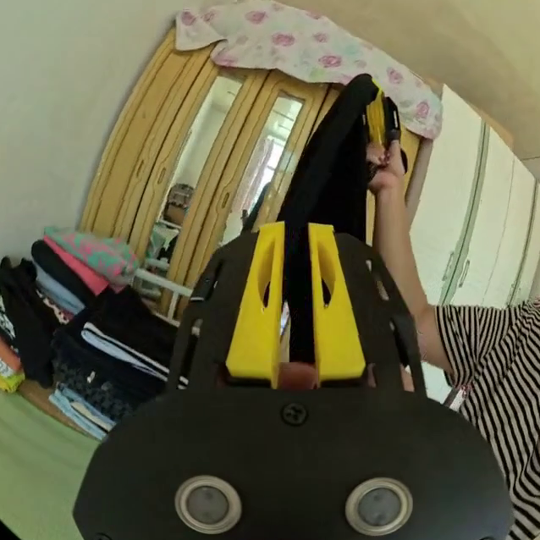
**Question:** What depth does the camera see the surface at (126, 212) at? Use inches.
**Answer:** 58.3

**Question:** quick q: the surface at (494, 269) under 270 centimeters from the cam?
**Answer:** yep

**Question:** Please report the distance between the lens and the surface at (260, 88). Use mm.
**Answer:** 1450

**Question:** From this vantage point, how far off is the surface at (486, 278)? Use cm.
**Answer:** 158.2

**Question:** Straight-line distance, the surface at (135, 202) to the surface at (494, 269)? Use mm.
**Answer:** 3001

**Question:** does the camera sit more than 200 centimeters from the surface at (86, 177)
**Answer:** nope

